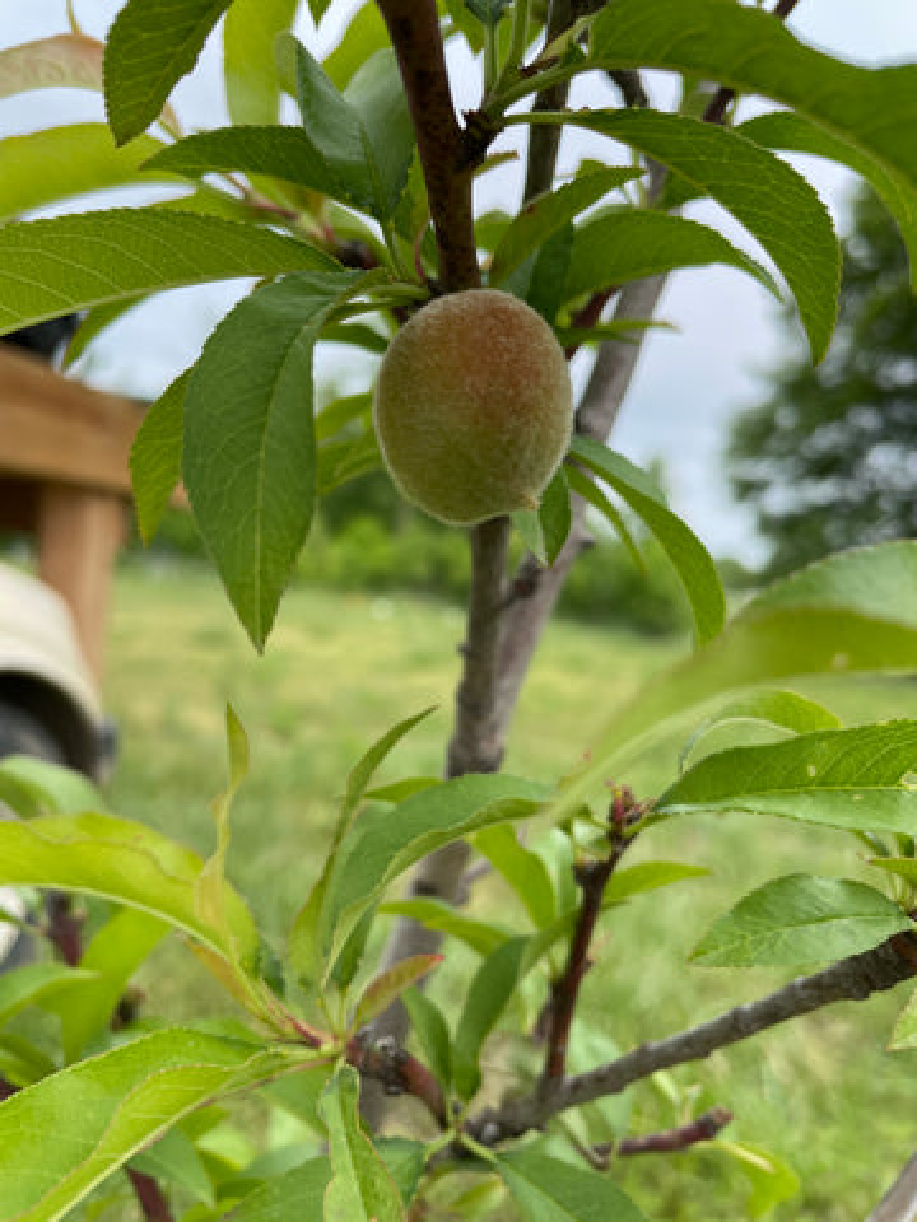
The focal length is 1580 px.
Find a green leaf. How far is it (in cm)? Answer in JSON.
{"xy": [258, 439], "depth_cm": 23.9}
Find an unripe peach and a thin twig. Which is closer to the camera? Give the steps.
Unripe peach: pixel (475, 406), depth ≈ 26.3 cm
Thin twig: pixel (582, 943), depth ≈ 31.9 cm
Depths: 26.3 < 31.9
Answer: unripe peach
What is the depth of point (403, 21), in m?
0.225
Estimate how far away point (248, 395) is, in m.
0.240
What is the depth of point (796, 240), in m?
0.253
